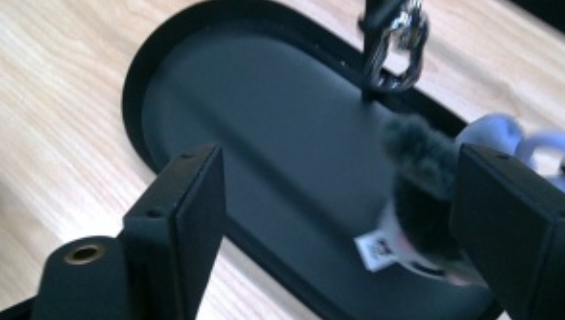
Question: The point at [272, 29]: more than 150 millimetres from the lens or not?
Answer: Yes

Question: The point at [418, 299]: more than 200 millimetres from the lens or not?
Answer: Yes

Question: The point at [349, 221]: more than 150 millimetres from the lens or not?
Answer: Yes

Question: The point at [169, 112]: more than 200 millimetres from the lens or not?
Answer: Yes

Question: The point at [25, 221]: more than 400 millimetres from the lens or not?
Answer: No

